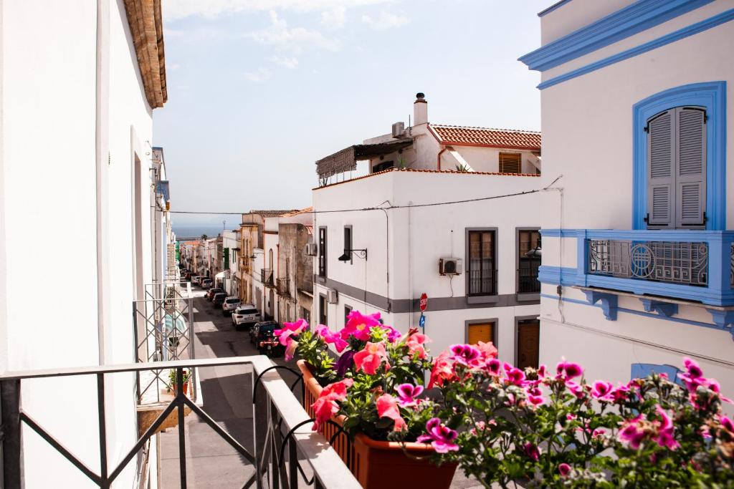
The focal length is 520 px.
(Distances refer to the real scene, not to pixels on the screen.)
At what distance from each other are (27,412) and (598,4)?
724 centimetres

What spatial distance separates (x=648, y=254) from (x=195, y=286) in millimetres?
55517

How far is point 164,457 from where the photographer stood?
1118 cm

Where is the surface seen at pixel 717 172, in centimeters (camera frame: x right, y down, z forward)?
(355, -73, 526)

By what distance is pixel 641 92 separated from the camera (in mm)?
6102

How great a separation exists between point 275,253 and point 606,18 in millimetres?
21258

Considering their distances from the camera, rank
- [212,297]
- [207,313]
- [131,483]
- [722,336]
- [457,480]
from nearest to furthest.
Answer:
[131,483] → [722,336] → [457,480] → [207,313] → [212,297]

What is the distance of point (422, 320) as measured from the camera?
12.8 m

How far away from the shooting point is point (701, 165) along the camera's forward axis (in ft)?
18.0

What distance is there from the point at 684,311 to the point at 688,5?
3239 millimetres

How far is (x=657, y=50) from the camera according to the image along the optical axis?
5859 mm

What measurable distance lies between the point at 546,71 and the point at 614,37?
123 centimetres

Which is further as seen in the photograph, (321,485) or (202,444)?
(202,444)

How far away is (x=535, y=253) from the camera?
1068cm

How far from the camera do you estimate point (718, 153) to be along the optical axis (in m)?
5.25

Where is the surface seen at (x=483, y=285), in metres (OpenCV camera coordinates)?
(3.10, 1.09, 13.83)

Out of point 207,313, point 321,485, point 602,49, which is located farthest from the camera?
point 207,313

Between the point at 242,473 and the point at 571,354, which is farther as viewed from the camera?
the point at 242,473

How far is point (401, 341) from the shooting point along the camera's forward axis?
2.04 meters

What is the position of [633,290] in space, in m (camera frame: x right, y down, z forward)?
(3.00, 0.52, 5.85)

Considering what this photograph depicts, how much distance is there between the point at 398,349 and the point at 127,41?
4.94 meters

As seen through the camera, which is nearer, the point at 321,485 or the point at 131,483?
the point at 321,485

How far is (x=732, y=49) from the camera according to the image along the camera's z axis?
5.11 meters
